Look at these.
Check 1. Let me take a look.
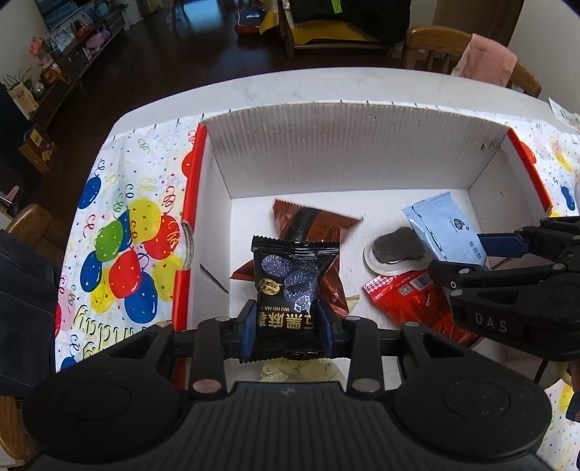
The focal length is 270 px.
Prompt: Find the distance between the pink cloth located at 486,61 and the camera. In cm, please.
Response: Its depth is about 45.7 centimetres.

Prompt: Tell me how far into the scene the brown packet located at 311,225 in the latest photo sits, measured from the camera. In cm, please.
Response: 19.9 centimetres from the camera.

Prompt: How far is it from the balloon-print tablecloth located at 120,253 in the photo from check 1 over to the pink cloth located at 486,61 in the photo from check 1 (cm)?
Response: That's roughly 90.3 centimetres.

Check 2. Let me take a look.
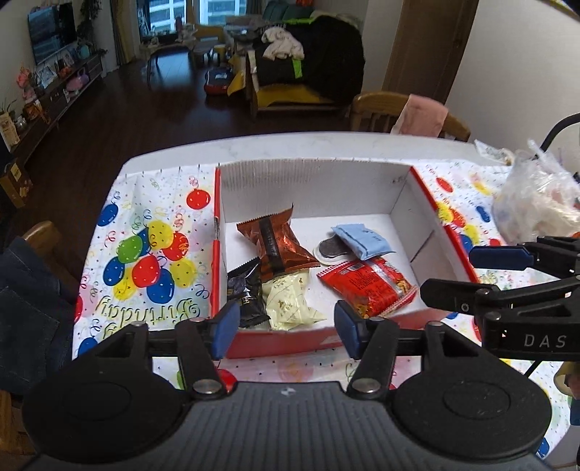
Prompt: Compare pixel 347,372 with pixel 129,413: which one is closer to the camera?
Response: That would be pixel 129,413.

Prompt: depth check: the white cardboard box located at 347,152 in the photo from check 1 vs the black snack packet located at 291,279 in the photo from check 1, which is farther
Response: I think the white cardboard box.

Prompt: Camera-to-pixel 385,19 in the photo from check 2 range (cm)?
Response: It's roughly 144.2 centimetres from the lens.

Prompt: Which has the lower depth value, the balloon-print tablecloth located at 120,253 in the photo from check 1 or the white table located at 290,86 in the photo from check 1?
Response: The balloon-print tablecloth is closest.

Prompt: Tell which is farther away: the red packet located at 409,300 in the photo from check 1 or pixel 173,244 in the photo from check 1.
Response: Pixel 173,244 in the photo from check 1.

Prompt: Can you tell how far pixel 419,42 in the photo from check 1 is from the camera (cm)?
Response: 47.5 centimetres from the camera.

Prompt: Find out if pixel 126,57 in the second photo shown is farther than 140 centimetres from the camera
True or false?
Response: true

